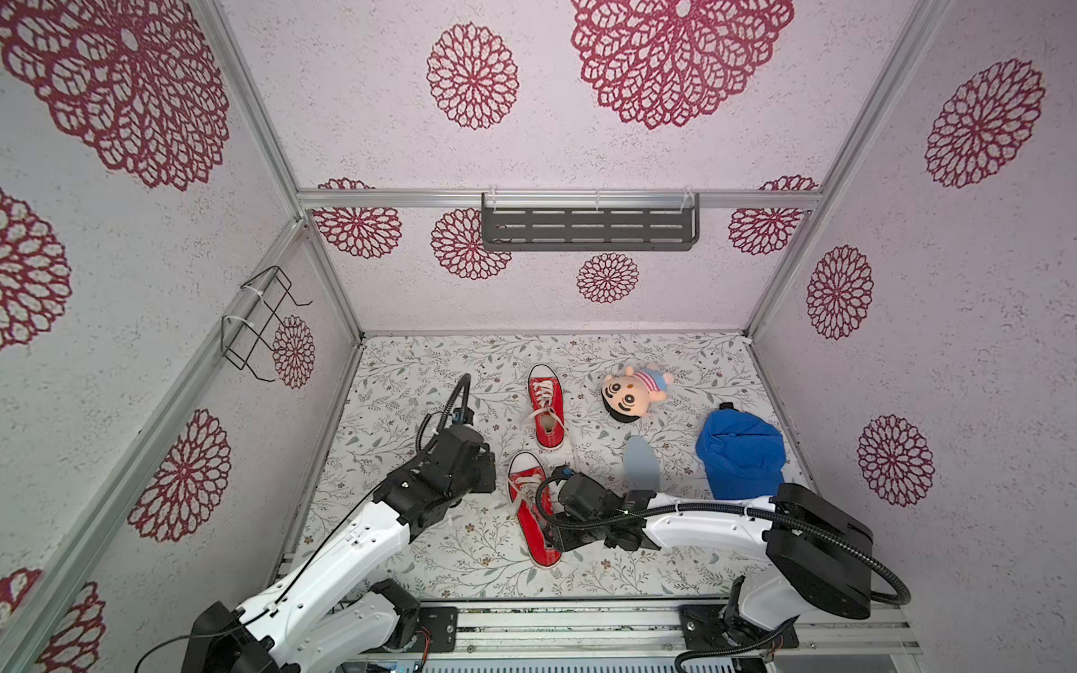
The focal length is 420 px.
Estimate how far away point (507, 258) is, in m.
1.089
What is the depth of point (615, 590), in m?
0.804
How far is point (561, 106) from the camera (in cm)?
81.8
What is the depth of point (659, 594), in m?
0.798
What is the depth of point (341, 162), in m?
0.896
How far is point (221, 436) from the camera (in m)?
0.747
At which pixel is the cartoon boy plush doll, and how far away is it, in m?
(627, 396), 0.992 m
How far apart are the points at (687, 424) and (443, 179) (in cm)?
81.6
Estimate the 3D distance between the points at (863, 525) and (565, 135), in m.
0.831
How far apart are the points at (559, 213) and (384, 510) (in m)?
0.739
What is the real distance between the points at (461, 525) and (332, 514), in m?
0.281
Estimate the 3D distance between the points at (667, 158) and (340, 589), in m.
0.965
